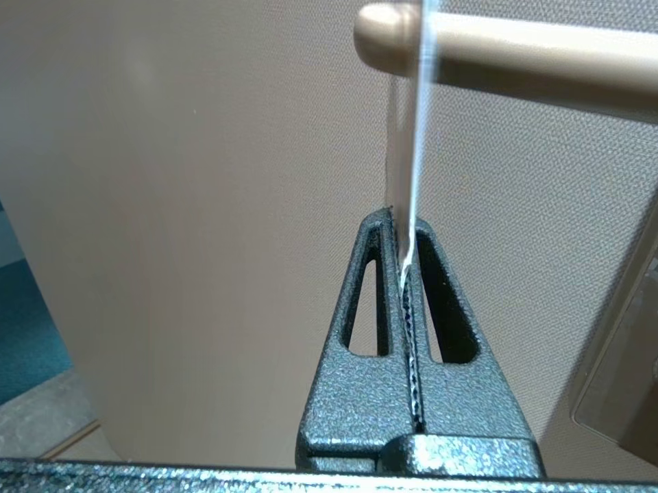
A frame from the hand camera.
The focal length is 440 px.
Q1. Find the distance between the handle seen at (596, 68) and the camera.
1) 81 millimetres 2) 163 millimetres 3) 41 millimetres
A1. 1

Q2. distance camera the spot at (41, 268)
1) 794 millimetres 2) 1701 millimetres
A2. 1

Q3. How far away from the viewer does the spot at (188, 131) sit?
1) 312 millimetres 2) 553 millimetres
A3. 1

